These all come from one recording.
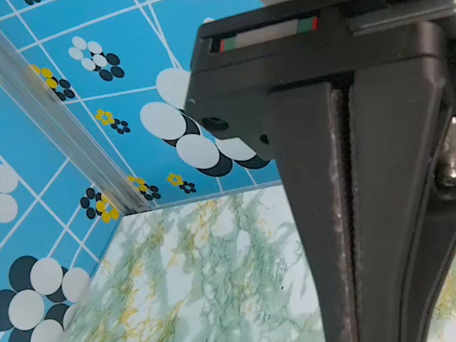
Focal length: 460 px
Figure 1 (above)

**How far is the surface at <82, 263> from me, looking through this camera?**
35.3 inches.

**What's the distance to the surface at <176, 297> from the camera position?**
29.3 inches.

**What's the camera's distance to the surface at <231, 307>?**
26.7 inches.

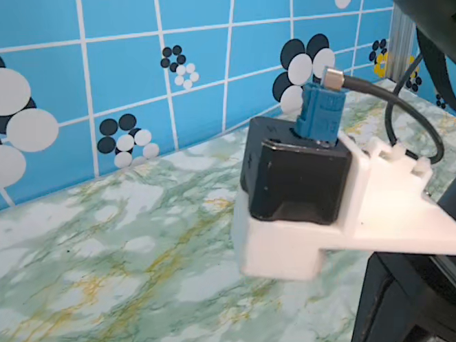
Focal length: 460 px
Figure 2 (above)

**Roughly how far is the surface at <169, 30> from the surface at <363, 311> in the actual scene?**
21.4 inches.

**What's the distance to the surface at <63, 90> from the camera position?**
25.1 inches.

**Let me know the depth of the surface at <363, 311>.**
7.9 inches.

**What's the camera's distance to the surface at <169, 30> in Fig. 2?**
26.4 inches.

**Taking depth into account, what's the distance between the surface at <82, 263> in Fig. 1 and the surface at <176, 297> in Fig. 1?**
9.1 inches.

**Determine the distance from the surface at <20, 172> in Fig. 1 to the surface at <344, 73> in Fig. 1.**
31.7 inches.

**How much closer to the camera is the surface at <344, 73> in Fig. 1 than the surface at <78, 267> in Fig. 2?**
18.4 inches.

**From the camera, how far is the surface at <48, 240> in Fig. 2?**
24.1 inches.

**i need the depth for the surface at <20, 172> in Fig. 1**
33.0 inches.

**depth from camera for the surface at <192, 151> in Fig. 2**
29.3 inches.

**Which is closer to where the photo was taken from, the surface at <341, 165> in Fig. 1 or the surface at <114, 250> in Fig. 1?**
The surface at <341, 165> in Fig. 1.

